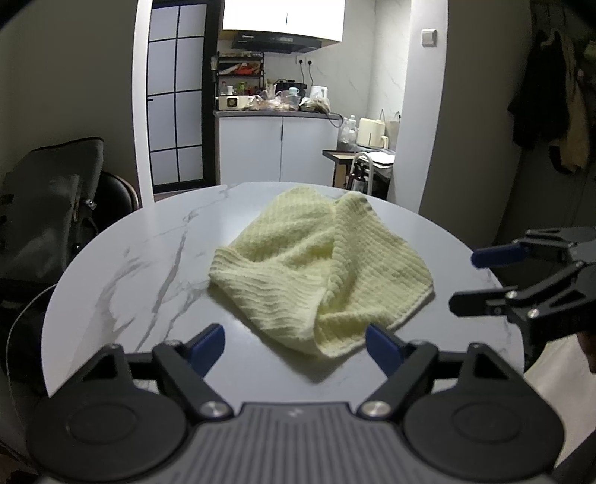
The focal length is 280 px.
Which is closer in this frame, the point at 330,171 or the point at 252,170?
the point at 252,170

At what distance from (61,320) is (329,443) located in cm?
27.1

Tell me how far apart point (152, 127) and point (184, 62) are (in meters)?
0.654

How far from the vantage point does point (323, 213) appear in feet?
1.136

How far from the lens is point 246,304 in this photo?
0.225 meters

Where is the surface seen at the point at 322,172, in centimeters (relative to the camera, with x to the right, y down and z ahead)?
(23.1, -76.8, 222.3)

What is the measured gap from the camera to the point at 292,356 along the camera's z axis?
19.6cm

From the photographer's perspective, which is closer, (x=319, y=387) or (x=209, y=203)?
(x=319, y=387)

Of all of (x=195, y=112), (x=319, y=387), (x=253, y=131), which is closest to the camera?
(x=319, y=387)

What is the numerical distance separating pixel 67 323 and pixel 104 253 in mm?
126

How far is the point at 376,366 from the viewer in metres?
0.191

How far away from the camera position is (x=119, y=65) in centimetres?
49.6

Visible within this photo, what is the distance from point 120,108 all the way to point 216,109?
1.546 metres

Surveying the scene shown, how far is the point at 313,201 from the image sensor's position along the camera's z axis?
1.218 feet

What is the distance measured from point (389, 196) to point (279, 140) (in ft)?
3.433

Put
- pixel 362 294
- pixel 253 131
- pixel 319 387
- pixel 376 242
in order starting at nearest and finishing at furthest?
pixel 319 387, pixel 362 294, pixel 376 242, pixel 253 131

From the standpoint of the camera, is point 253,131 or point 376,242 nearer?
point 376,242

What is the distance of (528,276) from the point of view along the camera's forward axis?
1.297 m

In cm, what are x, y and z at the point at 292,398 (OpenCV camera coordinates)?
(-0.2, 8.9, 16.6)

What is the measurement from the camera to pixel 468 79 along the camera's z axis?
2.774ft

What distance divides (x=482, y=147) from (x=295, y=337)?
1.472 metres

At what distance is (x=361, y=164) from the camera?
134.8 cm

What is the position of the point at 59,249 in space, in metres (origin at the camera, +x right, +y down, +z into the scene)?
(-0.531, -0.033, 0.451)
